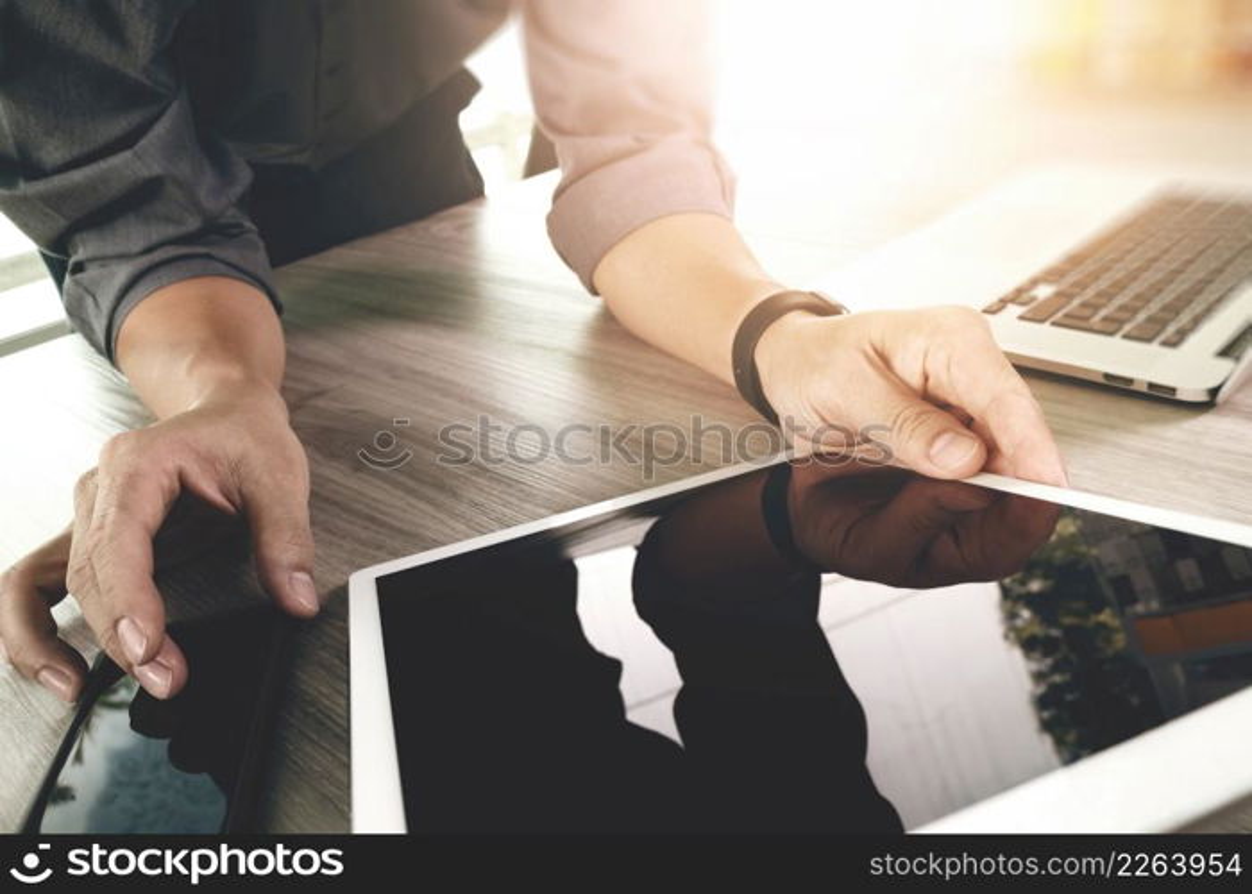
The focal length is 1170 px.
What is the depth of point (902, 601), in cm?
39.6
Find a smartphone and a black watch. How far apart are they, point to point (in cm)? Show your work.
Smartphone: pixel (174, 739), depth ≈ 39.5 cm
Black watch: pixel (759, 329), depth ≈ 54.1 cm
Gap across the image ≈ 26.4 cm
Depth gap = 54.1 - 39.5 = 14.6 cm
Distance = √(gap across the image² + depth gap²) = √(26.4² + 14.6²) = 30.2 cm
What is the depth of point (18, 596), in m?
0.461
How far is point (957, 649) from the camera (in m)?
0.375
